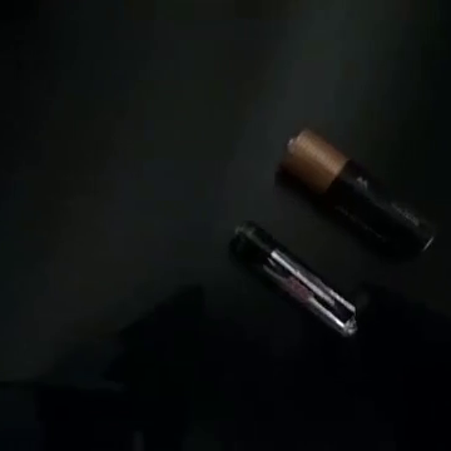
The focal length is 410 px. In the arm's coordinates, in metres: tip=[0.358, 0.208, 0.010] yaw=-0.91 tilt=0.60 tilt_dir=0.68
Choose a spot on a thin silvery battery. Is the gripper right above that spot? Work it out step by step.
Thin silvery battery: pixel (296, 278)
Spot straight below the gripper: (273, 299)
Gap right in the image: about 0.006 m
Gap up in the image: about 0.005 m
Image right, in the arm's axes = (cos(yaw), sin(yaw)) = (cos(-0.91), sin(-0.91)) = (0.614, -0.790)
Image up, in the arm's axes = (-sin(yaw), cos(yaw)) = (0.790, 0.614)
Move = gap right * image right + gap up * image up = 0.006 * (0.614, -0.790) + 0.005 * (0.790, 0.614) = (0.008, -0.002) m
New position = tip + move = (0.358, 0.208) + (0.008, -0.002) = (0.366, 0.206) m
Distance to move = sqrt(0.008^2 + (-0.002)^2) = 0.008 m
Lined up (within 0.02 m)? 0.008 < 0.02, so yes
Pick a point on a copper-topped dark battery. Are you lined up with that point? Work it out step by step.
Copper-topped dark battery: pixel (353, 202)
Spot straight below the gripper: (273, 299)
Gap right in the image: about 0.024 m
Gap up in the image: about 0.028 m
Image right, in the arm's axes = (cos(yaw), sin(yaw)) = (cos(-0.91), sin(-0.91)) = (0.614, -0.790)
Image up, in the arm's axes = (-sin(yaw), cos(yaw)) = (0.790, 0.614)
Move = gap right * image right + gap up * image up = 0.024 * (0.614, -0.790) + 0.028 * (0.790, 0.614) = (0.037, -0.002) m
New position = tip + move = (0.358, 0.208) + (0.037, -0.002) = (0.395, 0.206) m
Distance to move = sqrt(0.037^2 + (-0.002)^2) = 0.037 m
Lined up (within 0.02 m)? 0.037 >= 0.02, so no
